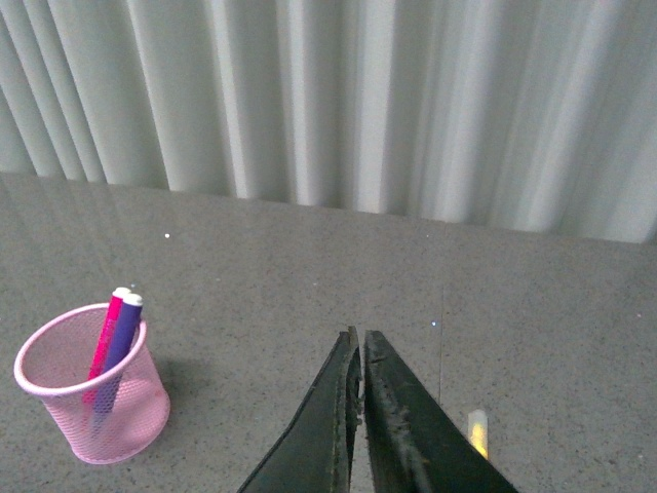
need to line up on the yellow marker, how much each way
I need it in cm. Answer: right by 11.8 cm / down by 22.6 cm
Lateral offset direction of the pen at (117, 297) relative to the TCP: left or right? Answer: left
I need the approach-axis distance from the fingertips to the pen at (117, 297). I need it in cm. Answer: 17.6 cm
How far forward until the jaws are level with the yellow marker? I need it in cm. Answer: 15.0 cm
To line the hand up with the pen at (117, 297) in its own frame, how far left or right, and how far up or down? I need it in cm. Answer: left by 17.0 cm / down by 11.7 cm
